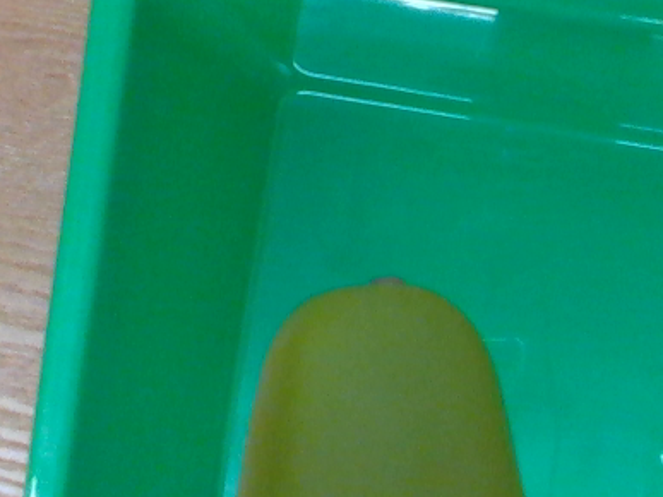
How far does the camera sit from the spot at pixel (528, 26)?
about 10.8 inches
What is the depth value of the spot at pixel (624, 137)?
about 15.0 inches
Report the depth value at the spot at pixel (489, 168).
about 15.3 inches
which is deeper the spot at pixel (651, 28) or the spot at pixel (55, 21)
the spot at pixel (55, 21)
